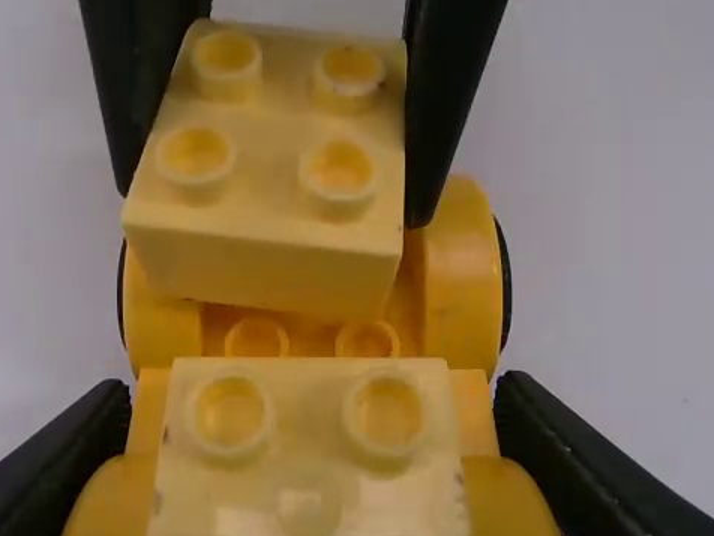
Query: Before I do anything, I need to know how wide the pale block is. I need it in cm.
Result: approx. 3.2 cm
Query: Measure the straight-line distance from the pale block at (x=267, y=192) to the car at (x=464, y=268). I need it in cm.
Result: approx. 3.2 cm
